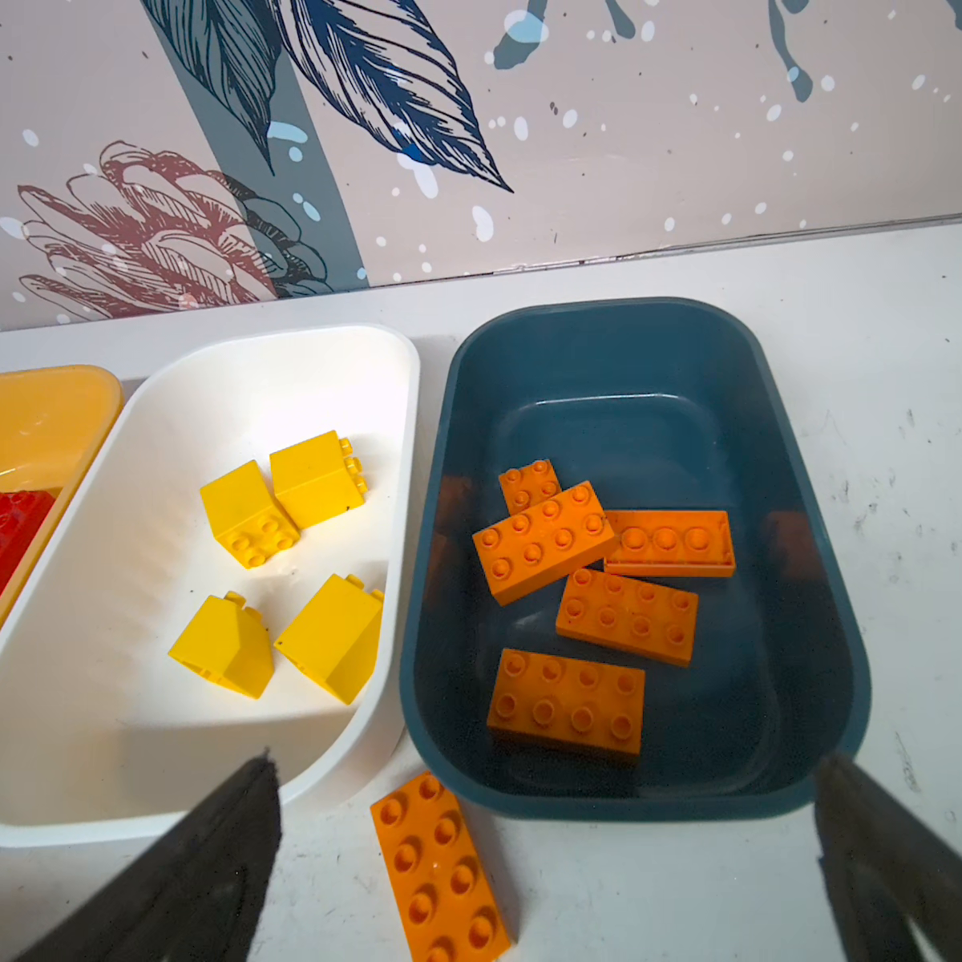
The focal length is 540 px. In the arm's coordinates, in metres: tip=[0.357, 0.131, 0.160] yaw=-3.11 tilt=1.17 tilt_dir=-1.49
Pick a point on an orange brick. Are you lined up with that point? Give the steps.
Orange brick: at (439, 867)
Spot straight below the gripper: (589, 884)
Offset right in the picture ≈ -0.054 m
Offset up in the picture ≈ 0.004 m
Picture right, in the arm's axes = (cos(yaw), sin(yaw)) = (cos(-3.11), sin(-3.11)) = (-1.000, -0.032)
Picture up, in the arm's axes = (-sin(yaw), cos(yaw)) = (0.032, -1.000)
Move = offset right · picture right + offset up · picture up = -0.054 · (-1.000, -0.032) + 0.004 · (0.032, -1.000) = (0.054, -0.002) m
Target = tip + move = (0.357, 0.131) + (0.054, -0.002) = (0.411, 0.129) m
Length of the move = √(0.054² + (-0.002)²) = 0.054 m
Lined up (within 0.02 m)? 0.054 ≥ 0.02, so no
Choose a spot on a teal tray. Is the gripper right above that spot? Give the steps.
Teal tray: at (648, 350)
Spot straight below the gripper: (589, 884)
Offset right in the picture ≈ 0.049 m
Offset up in the picture ≈ 0.244 m
Picture right, in the arm's axes = (cos(yaw), sin(yaw)) = (cos(-3.11), sin(-3.11)) = (-1.000, -0.032)
Picture up, in the arm's axes = (-sin(yaw), cos(yaw)) = (0.032, -1.000)
Move = offset right · picture right + offset up · picture up = 0.049 · (-1.000, -0.032) + 0.244 · (0.032, -1.000) = (-0.041, -0.246) m
Target = tip + move = (0.357, 0.131) + (-0.041, -0.246) = (0.316, -0.115) m
Length of the move = √((-0.041)² + (-0.246)²) = 0.249 m
Lined up (within 0.02 m)? 0.249 ≥ 0.02, so no
